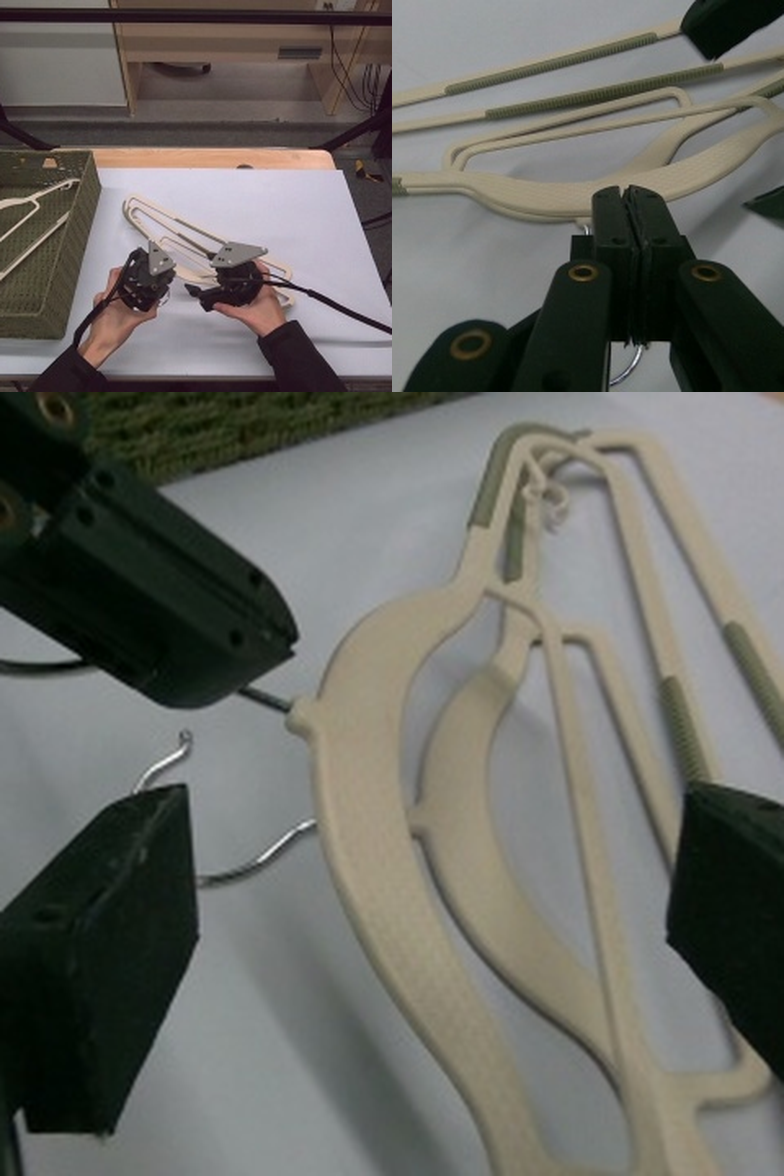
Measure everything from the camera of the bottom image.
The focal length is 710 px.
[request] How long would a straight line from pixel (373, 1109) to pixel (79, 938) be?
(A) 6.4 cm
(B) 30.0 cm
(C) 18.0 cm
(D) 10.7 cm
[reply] (D)
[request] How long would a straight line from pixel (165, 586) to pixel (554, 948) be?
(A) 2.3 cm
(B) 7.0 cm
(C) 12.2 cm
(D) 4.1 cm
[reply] (C)
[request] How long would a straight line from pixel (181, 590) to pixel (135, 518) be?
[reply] 1.2 cm
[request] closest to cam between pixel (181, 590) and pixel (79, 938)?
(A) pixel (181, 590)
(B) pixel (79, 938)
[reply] (B)
